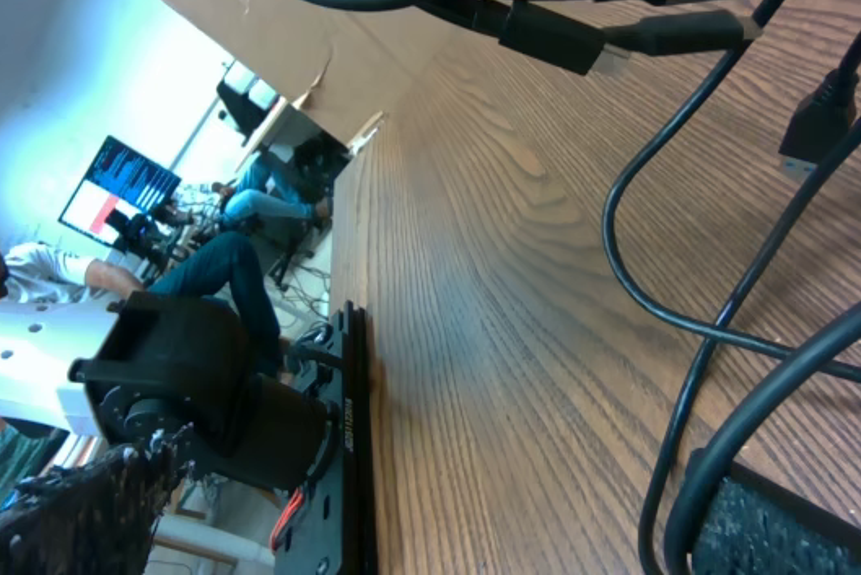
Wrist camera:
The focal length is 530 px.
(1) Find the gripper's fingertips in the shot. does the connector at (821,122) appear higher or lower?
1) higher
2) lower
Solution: 1
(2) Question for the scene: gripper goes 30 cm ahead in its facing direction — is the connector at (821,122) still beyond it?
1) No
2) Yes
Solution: 1
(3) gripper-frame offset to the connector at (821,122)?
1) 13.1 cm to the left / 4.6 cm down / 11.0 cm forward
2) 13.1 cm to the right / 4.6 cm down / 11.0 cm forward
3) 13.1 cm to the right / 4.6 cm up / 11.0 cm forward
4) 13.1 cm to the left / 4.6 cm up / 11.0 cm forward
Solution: 3
